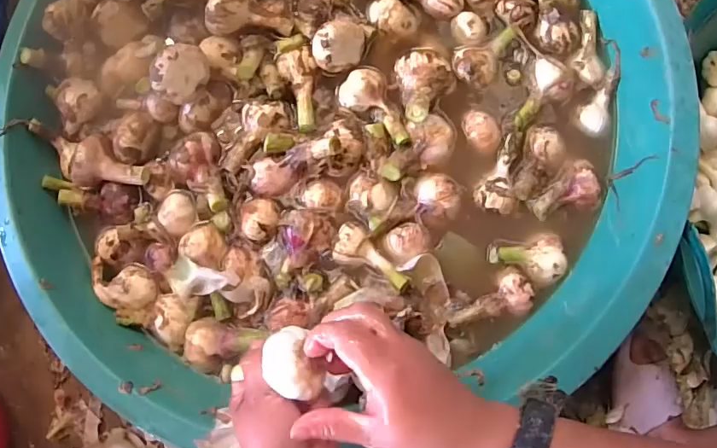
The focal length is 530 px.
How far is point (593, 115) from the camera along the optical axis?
1.685 feet

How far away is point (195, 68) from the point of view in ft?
1.621

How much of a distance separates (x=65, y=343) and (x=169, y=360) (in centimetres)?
11.1

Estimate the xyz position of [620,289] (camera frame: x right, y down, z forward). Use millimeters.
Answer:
(227, 57, 412)

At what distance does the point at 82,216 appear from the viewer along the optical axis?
1.785 feet

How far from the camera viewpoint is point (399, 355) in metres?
0.301

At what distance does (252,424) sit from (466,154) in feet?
1.079

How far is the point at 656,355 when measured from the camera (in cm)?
54.0

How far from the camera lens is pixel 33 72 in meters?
0.524

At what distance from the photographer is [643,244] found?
41.5 cm

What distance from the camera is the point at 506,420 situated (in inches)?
11.98

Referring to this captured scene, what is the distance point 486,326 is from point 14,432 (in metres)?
0.751

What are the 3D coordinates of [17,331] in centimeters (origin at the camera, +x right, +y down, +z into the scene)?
(-53.6, 17.3, 68.9)

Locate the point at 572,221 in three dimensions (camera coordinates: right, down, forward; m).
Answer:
(0.222, -0.003, 0.513)

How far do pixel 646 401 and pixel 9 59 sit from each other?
0.837 metres

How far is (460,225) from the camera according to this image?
517 mm

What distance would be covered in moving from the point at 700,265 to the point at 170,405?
1.652ft
